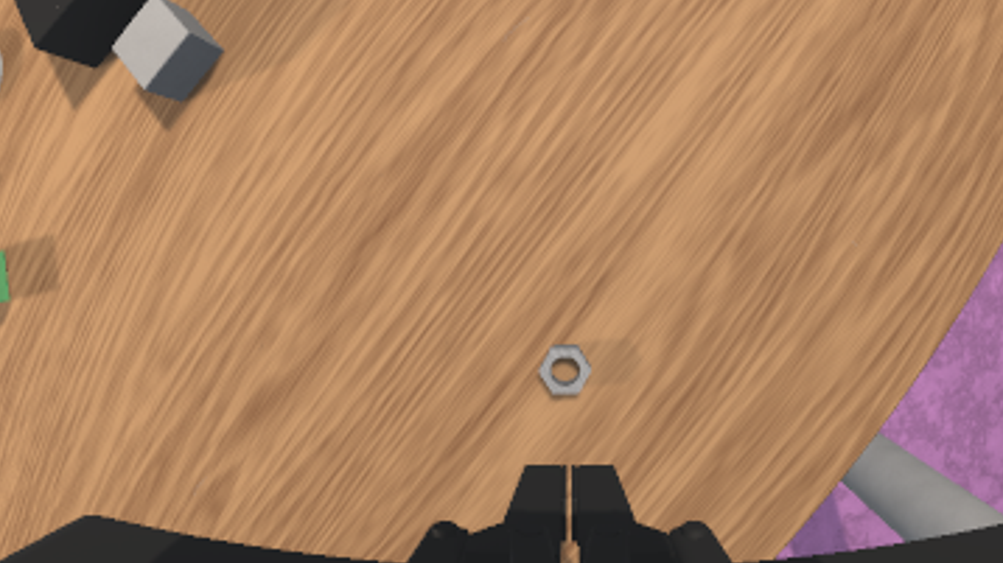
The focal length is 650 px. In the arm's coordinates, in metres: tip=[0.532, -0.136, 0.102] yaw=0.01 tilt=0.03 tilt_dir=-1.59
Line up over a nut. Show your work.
Nut: pixel (556, 382)
Where the gripper would land: (569, 371)
Gap right in the image ≈ -0.006 m
Gap up in the image ≈ -0.003 m
Image right, in the arm's axes = (cos(yaw), sin(yaw)) = (cos(0.01), sin(0.01)) = (1.000, 0.010)
Image up, in the arm's axes = (-sin(yaw), cos(yaw)) = (-0.010, 1.000)
Move = gap right × image right + gap up × image up = -0.006 × (1.000, 0.010) + (-0.003) × (-0.010, 1.000) = (-0.006, -0.003) m
New position = tip + move = (0.532, -0.136) + (-0.006, -0.003) = (0.526, -0.139) m
Length of the move = √((-0.006)² + (-0.003)²) = 0.007 m
Lined up before moving (within 0.02 m)? 0.007 < 0.02, so yes
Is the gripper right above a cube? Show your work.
Cube: pixel (166, 49)
Where the gripper would land: (569, 371)
Gap right in the image ≈ -0.180 m
Gap up in the image ≈ 0.146 m
Image right, in the arm's axes = (cos(yaw), sin(yaw)) = (cos(0.01), sin(0.01)) = (1.000, 0.010)
Image up, in the arm's axes = (-sin(yaw), cos(yaw)) = (-0.010, 1.000)
Move = gap right × image right + gap up × image up = -0.180 × (1.000, 0.010) + 0.146 × (-0.010, 1.000) = (-0.181, 0.144) m
New position = tip + move = (0.532, -0.136) + (-0.181, 0.144) = (0.351, 0.008) m
Length of the move = √((-0.181)² + 0.144²) = 0.231 m
Lined up (within 0.02 m)? 0.231 ≥ 0.02, so no
